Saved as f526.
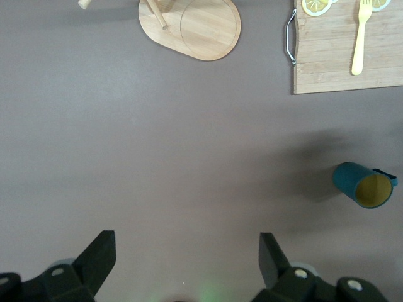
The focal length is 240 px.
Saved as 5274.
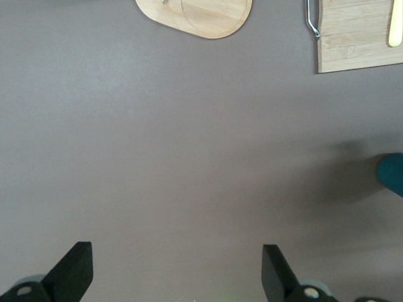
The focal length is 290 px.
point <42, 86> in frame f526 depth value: 0.54 m
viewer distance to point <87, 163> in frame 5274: 0.60 m
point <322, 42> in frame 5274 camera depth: 0.53 m
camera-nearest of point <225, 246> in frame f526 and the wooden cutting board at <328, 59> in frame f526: The wooden cutting board at <328, 59> in frame f526
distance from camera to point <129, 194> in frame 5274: 0.62 m
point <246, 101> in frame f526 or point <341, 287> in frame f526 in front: Point <341, 287> in frame f526
